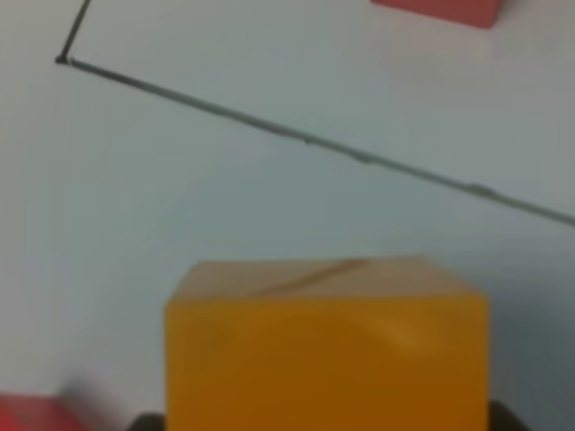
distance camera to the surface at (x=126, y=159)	27 cm
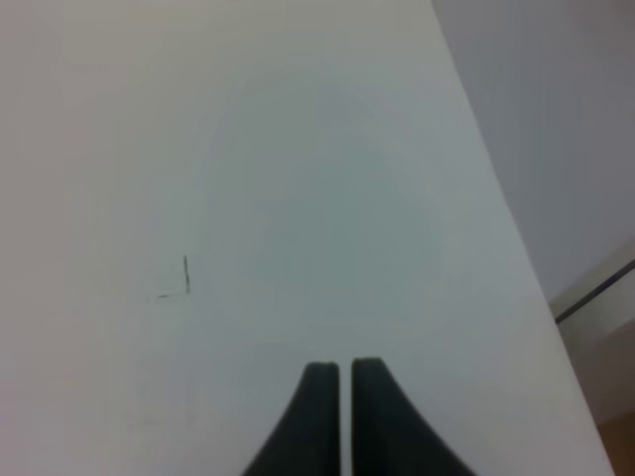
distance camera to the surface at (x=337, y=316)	42 cm
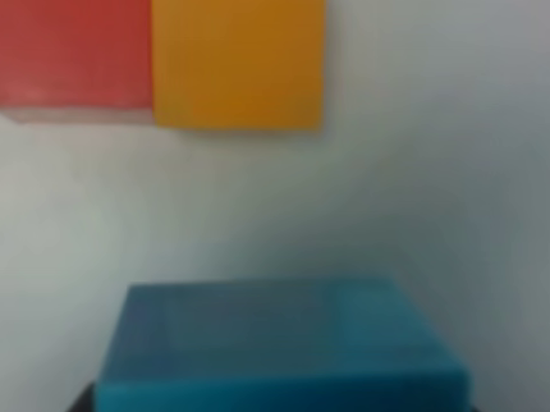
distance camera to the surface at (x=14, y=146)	21 cm
